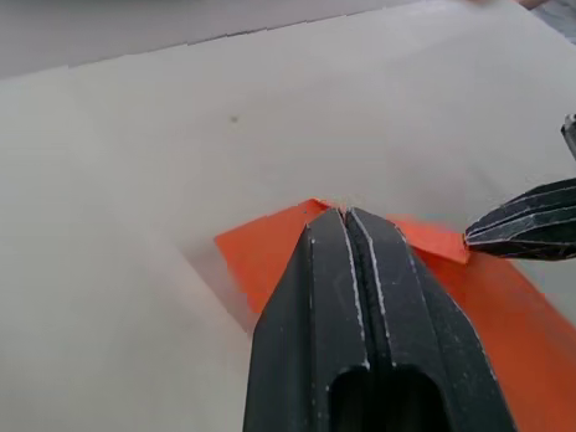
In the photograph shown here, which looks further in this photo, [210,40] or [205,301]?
[210,40]

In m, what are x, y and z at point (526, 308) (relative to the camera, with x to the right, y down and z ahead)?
(0.113, 0.044, 0.230)

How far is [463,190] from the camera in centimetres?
28.5

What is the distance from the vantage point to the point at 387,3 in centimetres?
45.8

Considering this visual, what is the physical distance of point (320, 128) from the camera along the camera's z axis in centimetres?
28.0

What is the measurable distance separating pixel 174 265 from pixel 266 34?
20.6cm

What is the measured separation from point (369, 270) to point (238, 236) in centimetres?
13.2

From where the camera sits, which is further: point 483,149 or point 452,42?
point 452,42

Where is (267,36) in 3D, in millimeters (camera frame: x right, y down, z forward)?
(-14, -123, 331)

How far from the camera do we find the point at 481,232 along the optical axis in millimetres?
218

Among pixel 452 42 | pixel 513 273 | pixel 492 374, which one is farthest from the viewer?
pixel 452 42

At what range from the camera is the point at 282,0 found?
0.378m

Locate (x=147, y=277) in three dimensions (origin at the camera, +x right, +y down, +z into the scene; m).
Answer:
(-0.051, 0.022, 0.181)

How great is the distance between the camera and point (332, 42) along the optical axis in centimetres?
35.8

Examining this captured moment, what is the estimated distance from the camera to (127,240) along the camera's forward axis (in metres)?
0.189

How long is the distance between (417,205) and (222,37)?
6.46 inches

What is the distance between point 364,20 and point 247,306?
312 mm

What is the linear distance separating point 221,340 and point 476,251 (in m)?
0.121

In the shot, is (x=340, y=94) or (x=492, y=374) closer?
(x=492, y=374)

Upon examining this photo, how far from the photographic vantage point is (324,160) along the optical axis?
26.0 cm

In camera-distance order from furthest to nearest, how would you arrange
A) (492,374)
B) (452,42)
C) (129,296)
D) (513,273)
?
1. (452,42)
2. (513,273)
3. (129,296)
4. (492,374)

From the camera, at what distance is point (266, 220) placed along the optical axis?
0.209 meters

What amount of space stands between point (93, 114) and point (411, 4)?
1.217 ft
